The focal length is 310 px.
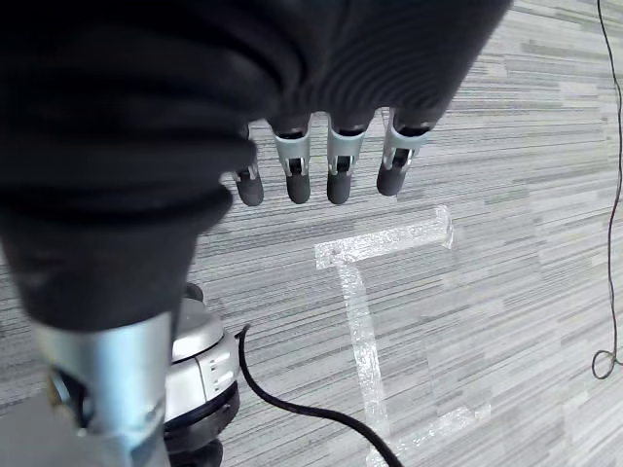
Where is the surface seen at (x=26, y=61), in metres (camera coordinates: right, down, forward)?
(-0.043, -0.030, 0.048)

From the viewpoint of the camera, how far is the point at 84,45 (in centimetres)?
4.5

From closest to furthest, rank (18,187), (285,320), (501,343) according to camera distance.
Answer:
1. (18,187)
2. (285,320)
3. (501,343)

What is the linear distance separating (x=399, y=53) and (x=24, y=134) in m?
0.07

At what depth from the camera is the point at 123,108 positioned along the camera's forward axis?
0.05 metres

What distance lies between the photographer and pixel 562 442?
84.6cm

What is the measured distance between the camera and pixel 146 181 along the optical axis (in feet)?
0.19

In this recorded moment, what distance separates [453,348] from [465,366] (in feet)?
0.20

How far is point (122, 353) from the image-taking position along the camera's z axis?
0.324ft

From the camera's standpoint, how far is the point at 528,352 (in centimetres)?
80.7

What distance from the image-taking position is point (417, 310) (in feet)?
2.26

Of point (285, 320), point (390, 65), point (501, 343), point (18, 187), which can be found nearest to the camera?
point (18, 187)

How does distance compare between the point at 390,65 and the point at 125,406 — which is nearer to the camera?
the point at 390,65

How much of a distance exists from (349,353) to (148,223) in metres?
0.62

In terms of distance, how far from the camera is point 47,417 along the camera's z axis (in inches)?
5.53

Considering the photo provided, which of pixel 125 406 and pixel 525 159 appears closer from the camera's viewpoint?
pixel 125 406

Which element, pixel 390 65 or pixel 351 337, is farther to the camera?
pixel 351 337

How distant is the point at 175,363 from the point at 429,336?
62.6 cm

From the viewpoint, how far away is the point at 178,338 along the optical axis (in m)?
0.23

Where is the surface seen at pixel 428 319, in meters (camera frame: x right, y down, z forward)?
(0.300, 0.159, 0.702)

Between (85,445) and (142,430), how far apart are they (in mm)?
25

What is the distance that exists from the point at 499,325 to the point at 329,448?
516 mm

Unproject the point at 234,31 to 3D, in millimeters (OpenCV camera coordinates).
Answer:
(-11, -37, 51)
